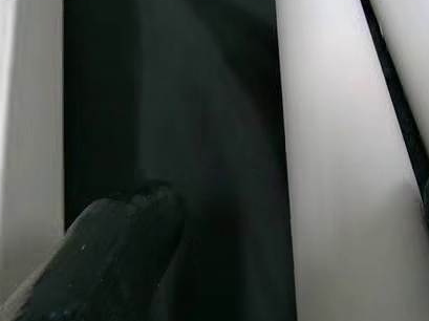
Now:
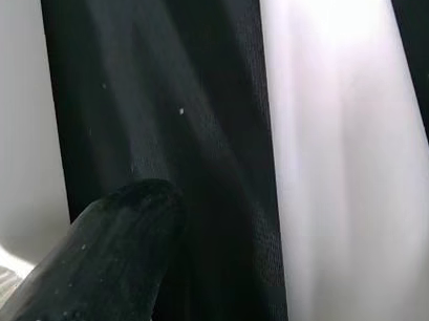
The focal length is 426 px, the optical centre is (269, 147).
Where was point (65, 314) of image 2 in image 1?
on the gripper
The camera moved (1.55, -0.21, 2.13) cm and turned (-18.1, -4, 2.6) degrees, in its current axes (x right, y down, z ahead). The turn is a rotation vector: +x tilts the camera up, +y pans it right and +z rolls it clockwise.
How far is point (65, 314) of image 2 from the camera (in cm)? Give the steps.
In image 1: it moves with the camera, so can't triangulate
Estimated depth ≈ 5.6 cm
